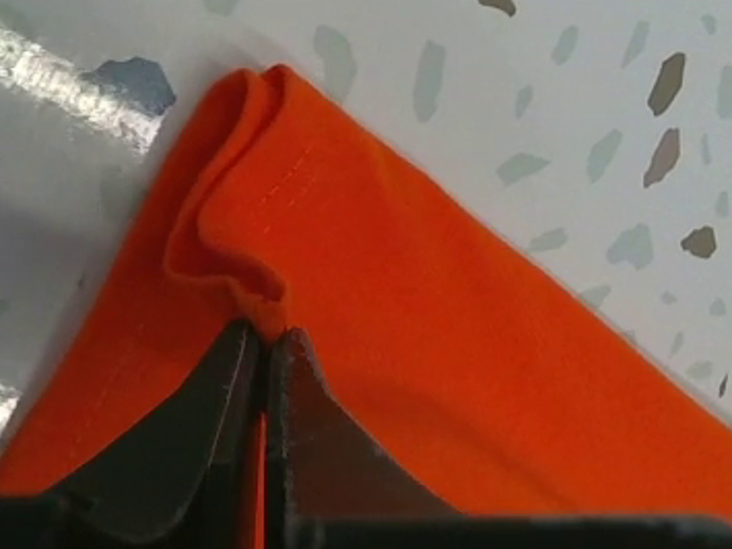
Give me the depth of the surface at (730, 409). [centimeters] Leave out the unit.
31.8

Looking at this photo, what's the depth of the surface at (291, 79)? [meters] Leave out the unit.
0.170

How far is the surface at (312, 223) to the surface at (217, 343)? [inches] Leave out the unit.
2.4

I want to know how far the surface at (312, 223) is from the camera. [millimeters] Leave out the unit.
183

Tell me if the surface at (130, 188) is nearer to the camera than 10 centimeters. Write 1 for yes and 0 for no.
0

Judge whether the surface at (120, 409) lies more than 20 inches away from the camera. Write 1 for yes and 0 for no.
0

